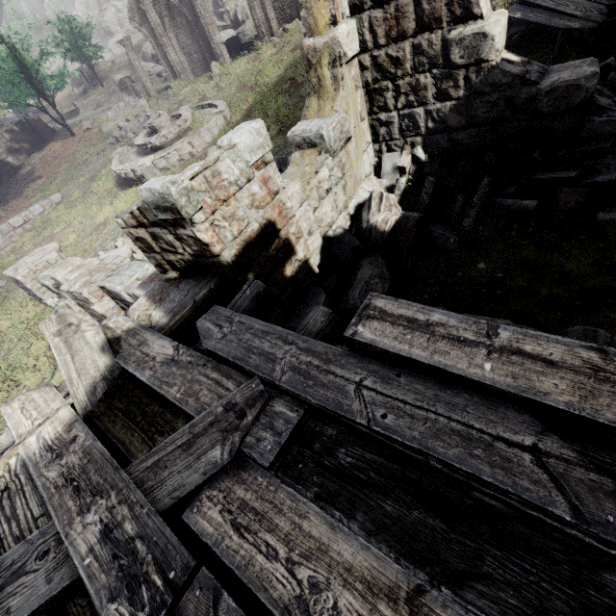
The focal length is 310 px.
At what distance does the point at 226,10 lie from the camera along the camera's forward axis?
32.7 metres

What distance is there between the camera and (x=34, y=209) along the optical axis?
17062 millimetres

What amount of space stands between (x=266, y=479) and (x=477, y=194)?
217 inches

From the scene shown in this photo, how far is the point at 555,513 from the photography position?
1084 mm

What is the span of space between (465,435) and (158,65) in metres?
57.3

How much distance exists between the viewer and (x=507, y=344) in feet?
4.94

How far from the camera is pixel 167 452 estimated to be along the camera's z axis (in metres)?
1.73

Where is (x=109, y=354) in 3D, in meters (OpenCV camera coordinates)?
(-1.66, 0.39, 2.57)

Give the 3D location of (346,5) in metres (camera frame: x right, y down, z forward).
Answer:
(0.58, -4.59, 4.67)

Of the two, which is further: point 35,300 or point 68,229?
point 68,229

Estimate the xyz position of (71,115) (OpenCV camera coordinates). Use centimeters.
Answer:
(-3052, -2480, 3978)

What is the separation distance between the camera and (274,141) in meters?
10.4

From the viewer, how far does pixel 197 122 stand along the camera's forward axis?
14.1 m

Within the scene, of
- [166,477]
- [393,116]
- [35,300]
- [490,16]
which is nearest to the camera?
[166,477]

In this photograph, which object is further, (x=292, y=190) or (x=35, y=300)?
(x=35, y=300)

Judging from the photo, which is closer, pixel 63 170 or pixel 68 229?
pixel 68 229

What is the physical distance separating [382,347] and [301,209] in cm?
296

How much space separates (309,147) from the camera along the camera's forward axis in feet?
16.2

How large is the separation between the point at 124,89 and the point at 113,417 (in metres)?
49.6

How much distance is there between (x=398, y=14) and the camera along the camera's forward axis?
4.55 m

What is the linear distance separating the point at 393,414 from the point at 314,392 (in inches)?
17.5

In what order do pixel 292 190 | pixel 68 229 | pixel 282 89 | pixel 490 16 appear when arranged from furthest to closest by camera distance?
pixel 68 229
pixel 282 89
pixel 490 16
pixel 292 190

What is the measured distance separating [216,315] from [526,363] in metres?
2.08
